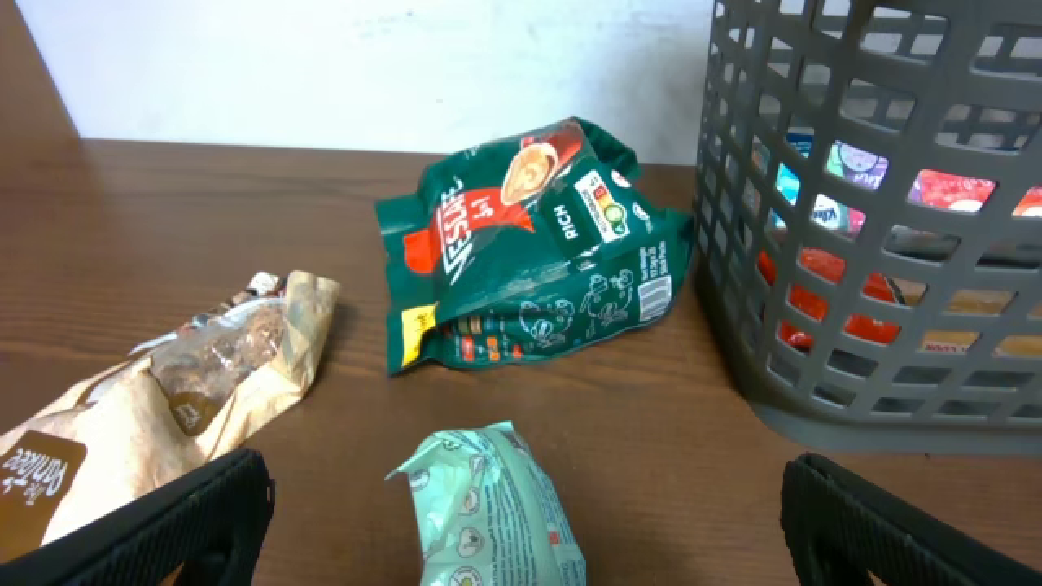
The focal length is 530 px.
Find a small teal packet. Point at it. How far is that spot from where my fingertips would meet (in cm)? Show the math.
Where the fingertips would meet: pixel (519, 480), depth ≈ 9.5 cm
Small teal packet: pixel (497, 539), depth ≈ 20.1 cm
Forward = object depth - fingertip depth = 20.1 - 9.5 = 10.6 cm
Right of the fingertips ≈ -0.9 cm
Down from the fingertips ≈ 6.0 cm
Distance = √(forward² + right² + down²) = √(10.6² + (-0.9)² + 6.0²) = 12.2 cm
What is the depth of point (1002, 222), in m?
0.178
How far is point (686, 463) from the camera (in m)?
0.285
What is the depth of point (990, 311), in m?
0.215
